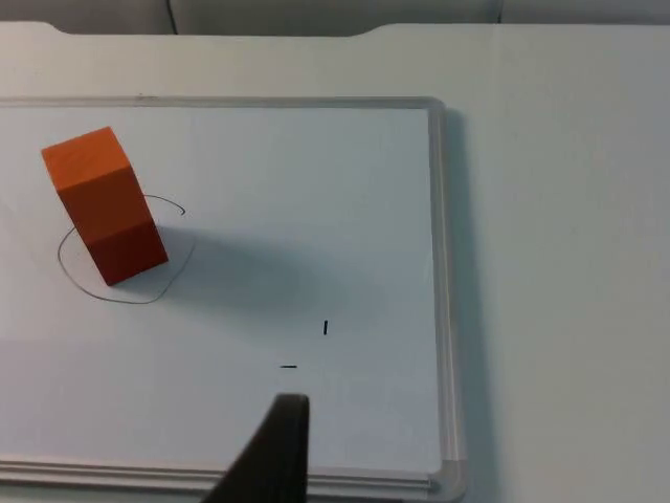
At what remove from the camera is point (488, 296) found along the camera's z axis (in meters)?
0.47

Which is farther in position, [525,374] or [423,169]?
[423,169]

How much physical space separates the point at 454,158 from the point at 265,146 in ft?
0.57

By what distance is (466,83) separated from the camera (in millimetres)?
648

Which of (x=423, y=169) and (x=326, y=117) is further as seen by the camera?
(x=326, y=117)

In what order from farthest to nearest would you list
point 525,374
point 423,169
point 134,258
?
1. point 423,169
2. point 134,258
3. point 525,374

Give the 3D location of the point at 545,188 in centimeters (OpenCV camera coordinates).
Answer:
(17.9, -6.9, 54.1)

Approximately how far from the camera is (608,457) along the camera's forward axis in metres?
0.39

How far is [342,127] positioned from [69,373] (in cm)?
32.3

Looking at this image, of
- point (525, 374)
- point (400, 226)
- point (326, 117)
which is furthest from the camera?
point (326, 117)

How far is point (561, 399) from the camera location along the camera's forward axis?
0.41 m

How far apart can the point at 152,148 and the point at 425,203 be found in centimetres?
26.0

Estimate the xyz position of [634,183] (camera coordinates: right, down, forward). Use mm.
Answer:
(252, -72, 540)

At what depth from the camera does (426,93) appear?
641 millimetres

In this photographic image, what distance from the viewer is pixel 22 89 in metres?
0.69

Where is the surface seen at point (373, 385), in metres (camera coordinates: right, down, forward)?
(0.026, 0.076, 0.421)

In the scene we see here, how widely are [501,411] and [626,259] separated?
168 mm

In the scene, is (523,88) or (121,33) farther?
(121,33)

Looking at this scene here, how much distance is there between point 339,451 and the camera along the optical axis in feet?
1.29

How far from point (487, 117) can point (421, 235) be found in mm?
174

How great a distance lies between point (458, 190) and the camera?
0.55 metres

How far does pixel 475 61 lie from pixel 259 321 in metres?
0.39

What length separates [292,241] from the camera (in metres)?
0.51
